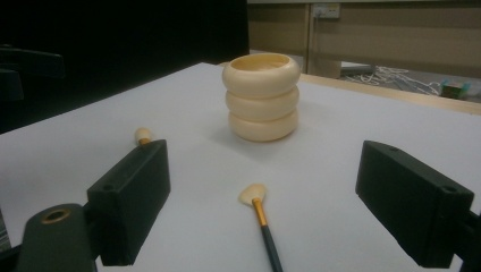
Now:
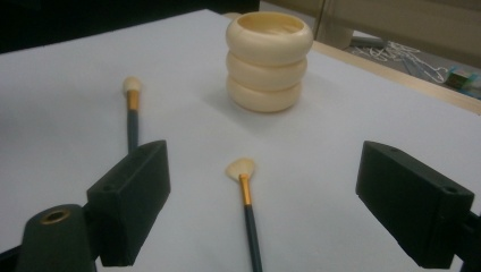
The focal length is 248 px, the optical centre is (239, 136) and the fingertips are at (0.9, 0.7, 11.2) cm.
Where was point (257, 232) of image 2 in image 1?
[276, 251]
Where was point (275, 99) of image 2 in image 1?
[275, 127]
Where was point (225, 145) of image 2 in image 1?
[234, 175]
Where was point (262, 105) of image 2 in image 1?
[264, 135]
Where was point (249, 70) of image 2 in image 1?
[247, 105]
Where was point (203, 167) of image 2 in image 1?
[217, 197]
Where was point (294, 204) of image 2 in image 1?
[309, 220]
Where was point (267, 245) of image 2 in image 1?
[288, 262]
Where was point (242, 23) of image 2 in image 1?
[235, 66]
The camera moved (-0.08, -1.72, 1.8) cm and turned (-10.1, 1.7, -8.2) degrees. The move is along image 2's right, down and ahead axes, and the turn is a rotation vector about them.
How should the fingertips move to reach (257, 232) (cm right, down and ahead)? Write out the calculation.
In image 1: (276, 251)
Lens distortion: small
Without the rotation = (276, 251) rotated by (10.1, -1.7, 8.2) degrees = (254, 205)
Parallax in y = 205 - 232 = -27 px
Pixels from centre = 205 - 136 = 69 px
Depth = (focal length · move down - pixels from centre · move ahead) / parallax = (248 · (-1.72) - 69 · 1.8) / (-27) = (-426.56 - 124.2) / (-27) = -550.76 / (-27) = 20.4 cm
Right of the camera = (x - centre x) · depth / focal length = (257 - 239) · 20.4 / 248 = 1.5 cm
Down from the camera = (y - centre y) · depth / focal length = (232 - 136) · 20.4 / 248 = 7.9 cm
Offset = (right, down, depth) - fingertips = (1.5, 7.9, 20.4) - (0.9, 0.7, 11.2) = (0.6, 7.2, 9.2) cm
Between the fingers? no
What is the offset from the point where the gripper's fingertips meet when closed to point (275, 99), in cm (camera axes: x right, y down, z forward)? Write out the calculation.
In image 1: (275, 127)
Lens distortion: small
Without the rotation = (275, 127) rotated by (10.1, -1.7, 8.2) degrees = (272, 88)
Parallax in y = 88 - 99 = -11 px
Pixels from centre = 88 - 136 = -48 px
Depth = (focal length · move down - pixels from centre · move ahead) / parallax = (248 · (-1.72) - (-48) · 1.8) / (-11) = (-426.56 - (-86.4)) / (-11) = -340.16 / (-11) = 30.9 cm
Right of the camera = (x - centre x) · depth / focal length = (275 - 239) · 30.9 / 248 = 4.5 cm
Down from the camera = (y - centre y) · depth / focal length = (99 - 136) · 30.9 / 248 = -4.6 cm
Offset = (right, down, depth) - fingertips = (4.5, -4.6, 30.9) - (0.9, 0.7, 11.2) = (3.6, -5.3, 19.7) cm
Between the fingers? no
